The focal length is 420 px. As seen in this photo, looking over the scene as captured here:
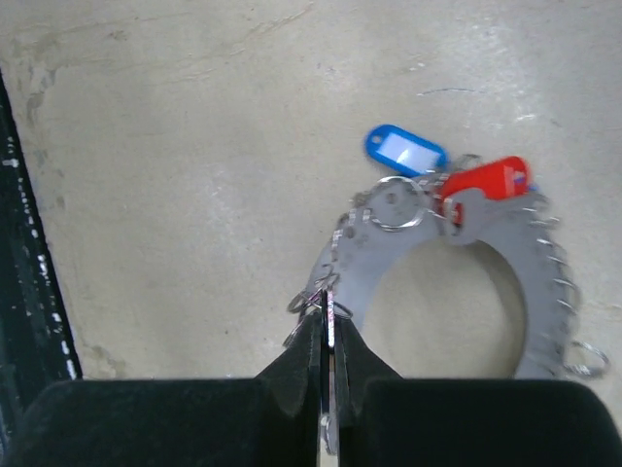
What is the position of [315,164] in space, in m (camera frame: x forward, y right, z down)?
(0.246, 0.003, -0.040)

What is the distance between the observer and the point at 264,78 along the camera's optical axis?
25.8 centimetres

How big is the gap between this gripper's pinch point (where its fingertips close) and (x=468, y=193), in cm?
8.0

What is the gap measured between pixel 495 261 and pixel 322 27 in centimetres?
16.7

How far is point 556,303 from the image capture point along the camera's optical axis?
189mm

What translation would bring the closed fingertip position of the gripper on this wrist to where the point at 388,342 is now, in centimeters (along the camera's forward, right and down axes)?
(8.1, 3.6, 3.2)

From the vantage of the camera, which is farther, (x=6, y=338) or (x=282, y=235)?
(x=6, y=338)

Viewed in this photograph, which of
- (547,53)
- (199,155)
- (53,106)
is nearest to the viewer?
(547,53)

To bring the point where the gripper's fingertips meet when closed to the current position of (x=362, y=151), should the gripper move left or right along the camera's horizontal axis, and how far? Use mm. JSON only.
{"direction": "right", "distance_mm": 23}

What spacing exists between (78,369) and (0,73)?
213mm

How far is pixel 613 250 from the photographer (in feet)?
0.669

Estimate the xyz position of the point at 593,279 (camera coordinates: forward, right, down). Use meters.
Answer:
(0.205, 0.144, 0.023)

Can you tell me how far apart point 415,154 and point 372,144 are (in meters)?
0.025

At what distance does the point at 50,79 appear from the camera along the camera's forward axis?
0.974 ft

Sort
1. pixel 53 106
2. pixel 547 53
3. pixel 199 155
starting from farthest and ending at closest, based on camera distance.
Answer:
1. pixel 53 106
2. pixel 199 155
3. pixel 547 53

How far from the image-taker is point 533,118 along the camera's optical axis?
0.716 ft

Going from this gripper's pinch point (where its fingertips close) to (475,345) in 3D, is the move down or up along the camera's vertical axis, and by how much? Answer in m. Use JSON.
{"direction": "down", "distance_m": 0.031}

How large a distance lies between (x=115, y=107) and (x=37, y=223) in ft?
0.306

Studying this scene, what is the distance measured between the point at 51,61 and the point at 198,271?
182mm

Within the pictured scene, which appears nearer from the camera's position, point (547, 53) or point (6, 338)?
point (547, 53)

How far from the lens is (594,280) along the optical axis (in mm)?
205

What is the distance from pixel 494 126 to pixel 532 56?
43 millimetres

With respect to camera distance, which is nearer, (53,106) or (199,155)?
(199,155)

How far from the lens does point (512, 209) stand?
7.16 inches

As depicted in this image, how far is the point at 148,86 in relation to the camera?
277 millimetres

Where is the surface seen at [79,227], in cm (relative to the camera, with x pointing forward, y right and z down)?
(28.3, -15.1, -0.4)

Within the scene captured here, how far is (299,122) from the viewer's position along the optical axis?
0.250 m
